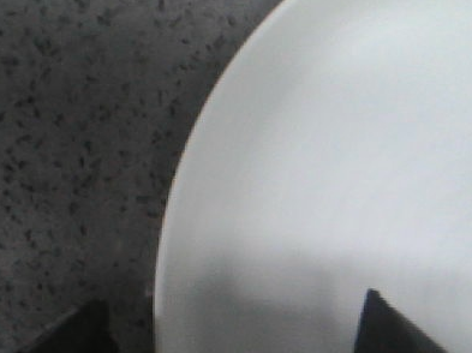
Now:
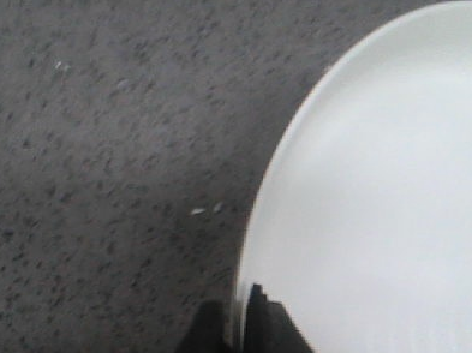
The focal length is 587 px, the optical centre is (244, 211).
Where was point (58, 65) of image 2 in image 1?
out of view
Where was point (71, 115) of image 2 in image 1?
out of view
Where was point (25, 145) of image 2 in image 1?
out of view
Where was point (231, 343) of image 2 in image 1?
on the gripper
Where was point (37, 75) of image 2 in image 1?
out of view
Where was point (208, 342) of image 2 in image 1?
on the gripper
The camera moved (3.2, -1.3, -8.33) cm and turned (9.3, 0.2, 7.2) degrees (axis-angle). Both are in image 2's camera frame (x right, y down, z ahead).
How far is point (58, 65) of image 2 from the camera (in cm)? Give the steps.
In image 1: out of view, so can't triangulate
Depth ≈ 24.6 cm
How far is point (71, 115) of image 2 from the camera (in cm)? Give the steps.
In image 1: out of view, so can't triangulate
Depth ≈ 24.1 cm
